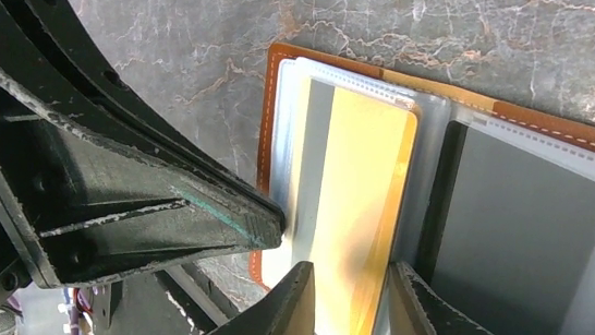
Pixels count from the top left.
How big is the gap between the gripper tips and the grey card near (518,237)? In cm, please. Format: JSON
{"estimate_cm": 5.4}
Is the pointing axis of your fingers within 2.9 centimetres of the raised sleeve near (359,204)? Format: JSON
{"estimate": true}
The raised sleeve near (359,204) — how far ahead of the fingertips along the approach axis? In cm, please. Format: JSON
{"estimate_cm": 1.5}
